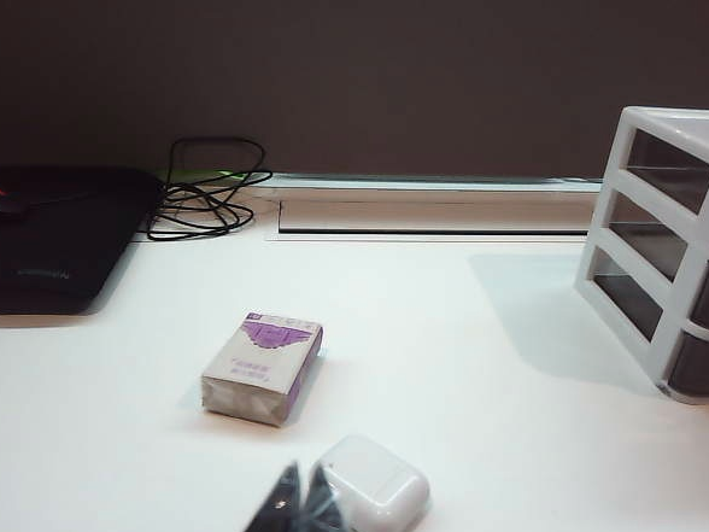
Find the difference in distance from the camera, point column 263, row 88 versus point column 7, row 379.
=> 25.8 cm behind.
Distance of point column 320, row 35 from the lens?
=> 58.7 cm.
How far is point column 320, row 35 to point column 398, row 402?
=> Roughly 41.3 cm in a straight line.
depth of point column 681, row 156
=> Depth: 36.9 cm.
